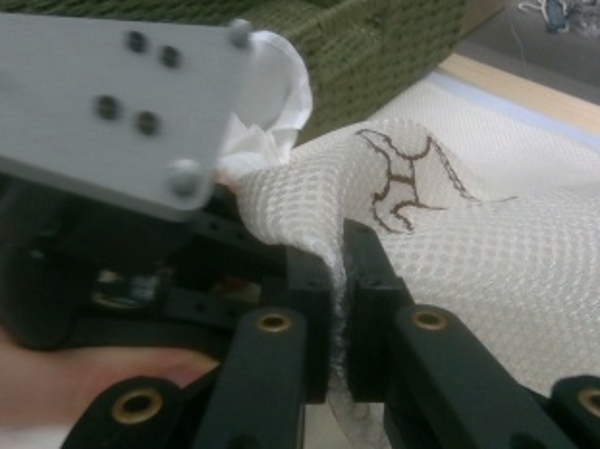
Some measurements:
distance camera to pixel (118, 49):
7 cm
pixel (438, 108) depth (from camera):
41 cm
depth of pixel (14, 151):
5 cm
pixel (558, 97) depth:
43 cm
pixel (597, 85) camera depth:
159 cm
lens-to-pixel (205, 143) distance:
7 cm
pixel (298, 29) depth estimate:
28 cm
